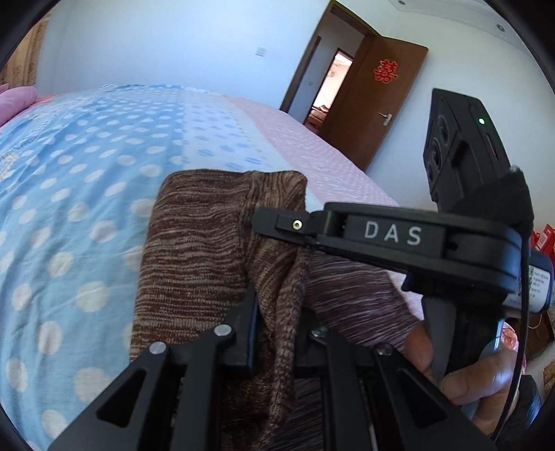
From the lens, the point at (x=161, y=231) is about 117 mm away.
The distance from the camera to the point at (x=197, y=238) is 120 mm.
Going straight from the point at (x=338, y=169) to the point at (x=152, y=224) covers 540 mm.
